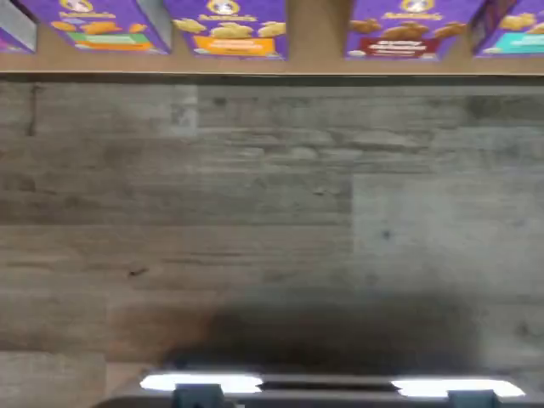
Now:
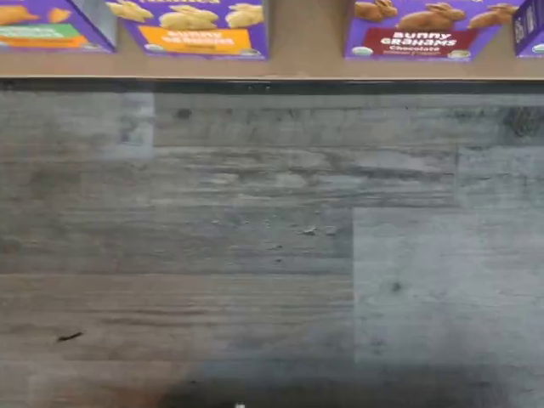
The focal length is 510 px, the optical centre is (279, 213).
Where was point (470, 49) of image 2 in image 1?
[436, 52]
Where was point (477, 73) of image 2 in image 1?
[445, 69]
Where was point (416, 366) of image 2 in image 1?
[400, 293]
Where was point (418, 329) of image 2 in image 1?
[402, 265]
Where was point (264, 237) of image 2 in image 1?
[284, 197]
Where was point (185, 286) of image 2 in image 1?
[224, 234]
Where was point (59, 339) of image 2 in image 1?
[130, 274]
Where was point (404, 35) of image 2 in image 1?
[387, 42]
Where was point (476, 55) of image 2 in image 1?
[443, 56]
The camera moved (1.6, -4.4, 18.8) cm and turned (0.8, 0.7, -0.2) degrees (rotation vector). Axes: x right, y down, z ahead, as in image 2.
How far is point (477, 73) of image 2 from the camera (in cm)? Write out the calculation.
In image 1: (445, 69)
Lens distortion: small
Corrected for the turn = (445, 69) rotated by (-0.8, -0.7, 0.2) degrees = (438, 78)
Shift in x = 438 - 477 = -39 px
Pixels from centre = 438 - 279 = 159 px
Depth = (focal length × move right - pixels from centre × move ahead) / shift = (510 × 1.6 - 159 × 18.8) / (-39) = (816 - 2989.2) / (-39) = -2173.2 / (-39) = 55.7 cm
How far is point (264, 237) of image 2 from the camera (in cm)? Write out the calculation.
In image 1: (284, 197)
Lens distortion: small
Corrected for the turn = (284, 197) rotated by (-0.8, -0.7, 0.2) degrees = (278, 204)
Shift in y = 204 - 237 = -33 px
Pixels from centre = 204 - 213 = -9 px
Depth = (focal length × move down - pixels from centre × move ahead) / shift = (510 × (-4.4) - (-9) × 18.8) / (-33) = (-2244 - (-169.2)) / (-33) = -2074.8 / (-33) = 62.9 cm
